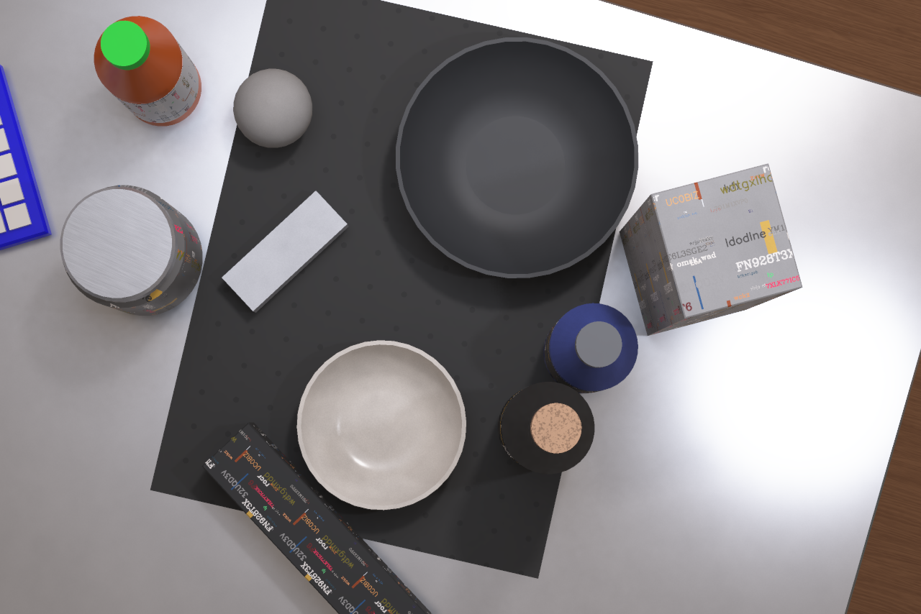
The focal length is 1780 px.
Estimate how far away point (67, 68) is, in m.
1.309
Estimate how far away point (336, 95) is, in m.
1.308
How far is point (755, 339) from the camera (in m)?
1.297
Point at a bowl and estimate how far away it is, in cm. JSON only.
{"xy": [381, 425], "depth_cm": 128.8}
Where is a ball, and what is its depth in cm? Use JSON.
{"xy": [273, 108], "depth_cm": 125.1}
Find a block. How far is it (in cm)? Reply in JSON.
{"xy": [285, 251], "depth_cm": 128.3}
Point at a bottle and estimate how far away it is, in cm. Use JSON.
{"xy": [147, 70], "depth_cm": 118.1}
